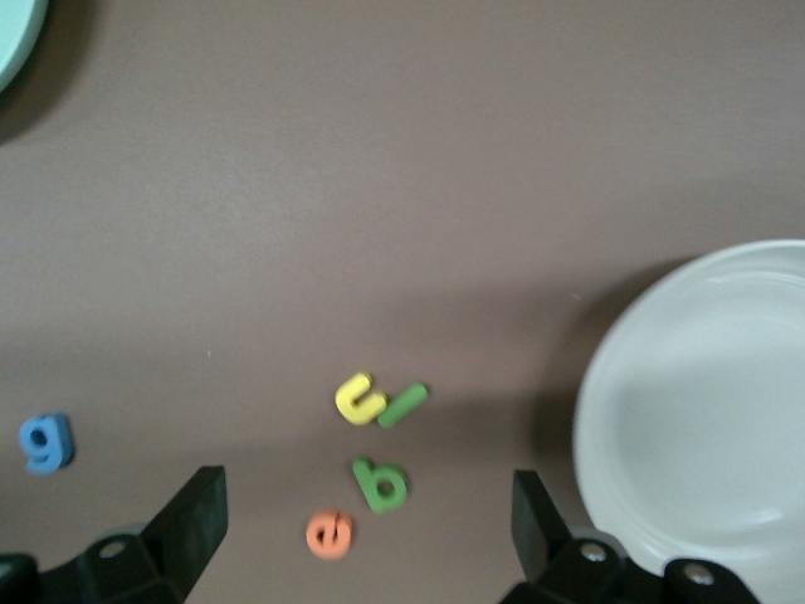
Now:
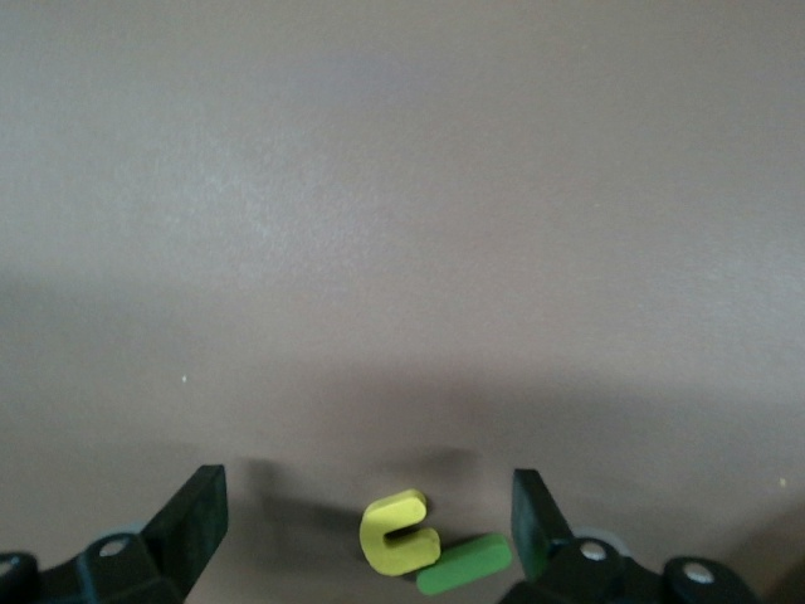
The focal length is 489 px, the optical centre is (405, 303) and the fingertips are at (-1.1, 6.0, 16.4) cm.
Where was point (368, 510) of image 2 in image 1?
[338, 391]
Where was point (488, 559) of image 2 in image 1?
[413, 396]
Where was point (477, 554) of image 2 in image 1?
[407, 396]
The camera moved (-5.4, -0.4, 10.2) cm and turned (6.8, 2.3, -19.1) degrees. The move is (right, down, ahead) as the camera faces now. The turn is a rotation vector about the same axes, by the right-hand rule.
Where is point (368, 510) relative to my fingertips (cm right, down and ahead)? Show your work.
In image 1: (338, 391)
Lens distortion: small
Corrected for the turn = (338, 391) rotated by (-6.8, -2.3, 19.1) degrees = (280, 421)
Disparity in y = 421 − 510 = -89 px
Pixels from centre = 421 − 303 = 118 px
Depth = (focal length × move down − pixels from centre × move ahead) ÷ disparity = (489 × (-0.4) − 118 × 10.2) ÷ (-89) = (-195.6 − 1203.6) ÷ (-89) = -1399.2 ÷ (-89) = 15.7 cm
Right of the camera = (x − centre x) × depth ÷ focal length = (368 − 405) × 15.7 ÷ 489 = -1.2 cm
Down from the camera = (y − centre y) × depth ÷ focal length = (510 − 303) × 15.7 ÷ 489 = 6.6 cm
Offset = (right, down, depth) − fingertips = (-1.2, 6.6, 15.7) − (-1.1, 6.0, 16.4) = (-0.1, 0.6, -0.7) cm
If I closed now, would that point be between the fingertips? yes
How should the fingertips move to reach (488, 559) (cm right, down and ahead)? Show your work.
In image 1: (413, 396)
Lens distortion: small
Corrected for the turn = (413, 396) rotated by (-6.8, -2.3, 19.1) degrees = (352, 451)
Disparity in x = 352 − 488 = -136 px
Pixels from centre = 352 − 405 = -53 px
Depth = (focal length × move right − pixels from centre × move ahead) ÷ disparity = (489 × (-5.4) − (-53) × 10.2) ÷ (-136) = (-2640.6 − (-540.6)) ÷ (-136) = -2100 ÷ (-136) = 15.4 cm
Right of the camera = (x − centre x) × depth ÷ focal length = (488 − 405) × 15.4 ÷ 489 = 2.6 cm
Down from the camera = (y − centre y) × depth ÷ focal length = (559 − 303) × 15.4 ÷ 489 = 8.1 cm
Offset = (right, down, depth) − fingertips = (2.6, 8.1, 15.4) − (-1.1, 6.0, 16.4) = (3.7, 2.1, -1.0) cm
If I closed now, would that point be between the fingertips? no
